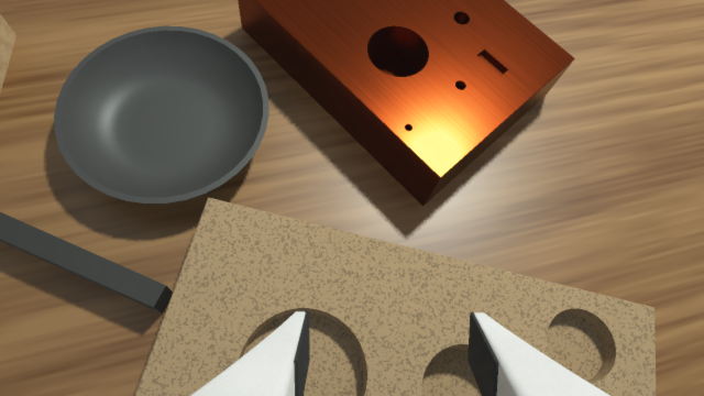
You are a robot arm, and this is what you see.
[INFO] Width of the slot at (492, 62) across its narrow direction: 0.006 metres
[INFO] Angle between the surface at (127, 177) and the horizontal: 37 degrees
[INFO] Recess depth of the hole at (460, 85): 0.005 metres
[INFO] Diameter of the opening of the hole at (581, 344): 0.032 metres
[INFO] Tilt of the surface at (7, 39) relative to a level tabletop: 90 degrees
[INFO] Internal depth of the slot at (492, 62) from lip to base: 0.004 metres
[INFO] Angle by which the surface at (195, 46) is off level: 50 degrees
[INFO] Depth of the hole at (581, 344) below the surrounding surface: 0.011 metres
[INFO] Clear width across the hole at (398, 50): 0.033 metres
